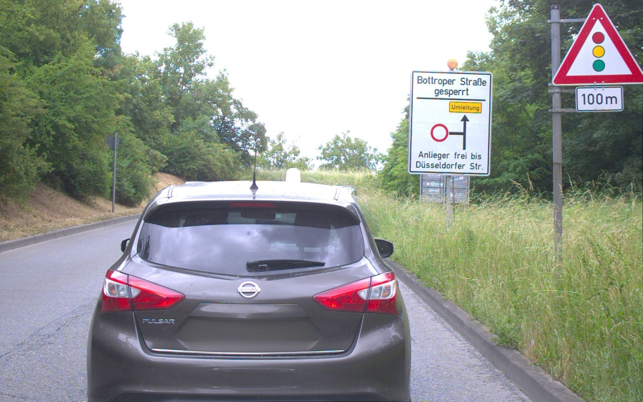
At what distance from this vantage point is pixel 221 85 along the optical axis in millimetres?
77683

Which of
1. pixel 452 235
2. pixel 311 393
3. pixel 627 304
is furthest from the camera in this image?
pixel 452 235

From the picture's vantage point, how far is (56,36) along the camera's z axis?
117ft

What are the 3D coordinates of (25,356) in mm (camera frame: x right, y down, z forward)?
(-2544, 1371, 9922)

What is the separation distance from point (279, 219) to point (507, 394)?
3.03m

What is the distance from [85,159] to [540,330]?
91.5 feet

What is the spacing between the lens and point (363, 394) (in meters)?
5.73

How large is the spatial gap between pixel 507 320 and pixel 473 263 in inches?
142

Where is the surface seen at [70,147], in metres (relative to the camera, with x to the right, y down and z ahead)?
(-7.33, -1.43, 33.73)

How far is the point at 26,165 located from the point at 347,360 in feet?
85.0

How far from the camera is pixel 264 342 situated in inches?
231

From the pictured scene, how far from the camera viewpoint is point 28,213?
31.7m

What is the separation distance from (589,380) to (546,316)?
1.49m

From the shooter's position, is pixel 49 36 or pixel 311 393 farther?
pixel 49 36

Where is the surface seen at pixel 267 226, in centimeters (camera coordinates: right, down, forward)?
(-27, 15, 600)

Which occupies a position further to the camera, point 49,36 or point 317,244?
point 49,36

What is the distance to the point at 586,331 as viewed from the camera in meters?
8.23

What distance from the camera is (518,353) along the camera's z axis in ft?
31.5

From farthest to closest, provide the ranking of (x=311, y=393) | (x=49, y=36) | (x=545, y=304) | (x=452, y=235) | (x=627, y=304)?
1. (x=49, y=36)
2. (x=452, y=235)
3. (x=545, y=304)
4. (x=627, y=304)
5. (x=311, y=393)

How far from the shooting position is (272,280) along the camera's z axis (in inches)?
228

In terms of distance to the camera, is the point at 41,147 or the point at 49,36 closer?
the point at 41,147

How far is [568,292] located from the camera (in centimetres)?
892

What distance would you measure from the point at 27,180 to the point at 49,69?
169 inches
